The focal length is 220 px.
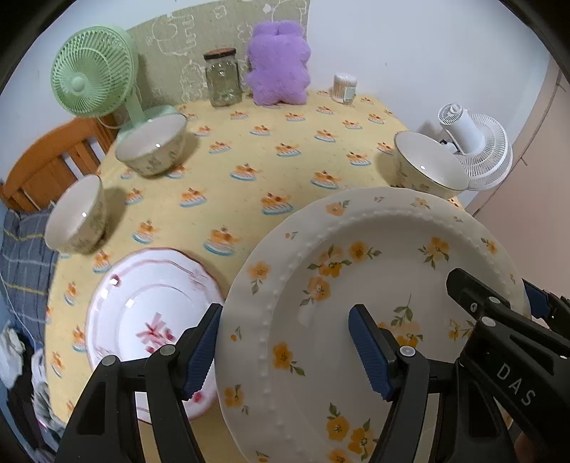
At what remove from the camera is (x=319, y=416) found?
9.1cm

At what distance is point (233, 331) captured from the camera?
0.321 feet

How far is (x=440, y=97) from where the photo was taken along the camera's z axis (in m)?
0.461

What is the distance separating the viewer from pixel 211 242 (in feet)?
0.795

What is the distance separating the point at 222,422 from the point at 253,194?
26.5cm

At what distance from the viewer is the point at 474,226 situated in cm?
11.5

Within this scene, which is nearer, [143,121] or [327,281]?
[327,281]

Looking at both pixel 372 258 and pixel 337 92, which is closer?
pixel 372 258

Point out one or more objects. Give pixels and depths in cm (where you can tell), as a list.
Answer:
- table (248, 159): 31.3 cm
- green fan (90, 77)
- glass jar (222, 80)
- yellow plate (373, 302): 12.7 cm
- pink plate (149, 313): 19.2 cm
- purple plush toy (278, 64): 33.0 cm

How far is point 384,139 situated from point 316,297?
38.3cm

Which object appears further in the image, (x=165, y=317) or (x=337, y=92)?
(x=337, y=92)

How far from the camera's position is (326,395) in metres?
0.100

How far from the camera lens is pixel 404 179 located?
250 mm

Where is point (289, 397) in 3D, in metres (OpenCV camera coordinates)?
(0.001, 0.074, 0.091)

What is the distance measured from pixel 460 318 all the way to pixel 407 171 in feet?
0.640

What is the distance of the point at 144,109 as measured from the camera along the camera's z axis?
421mm

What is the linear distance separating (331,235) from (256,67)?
451 millimetres

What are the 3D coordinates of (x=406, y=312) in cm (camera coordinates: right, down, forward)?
(7.7, 4.1, 12.2)
